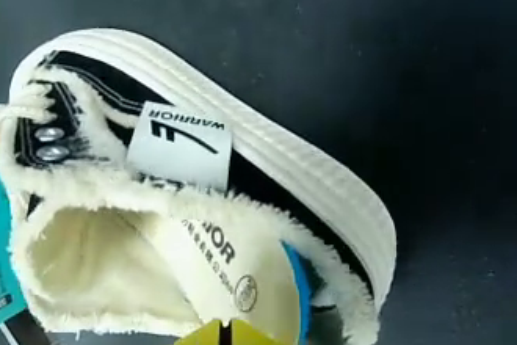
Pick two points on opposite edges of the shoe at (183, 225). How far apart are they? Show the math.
Physical size ≈ 12.1 cm
Endpoints: (169, 334), (204, 77)
Size in pixels = √((204 - 169)² + (334 - 77)²) = 259 px
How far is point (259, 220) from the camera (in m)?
0.103
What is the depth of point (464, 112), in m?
0.092
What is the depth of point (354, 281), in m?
0.099
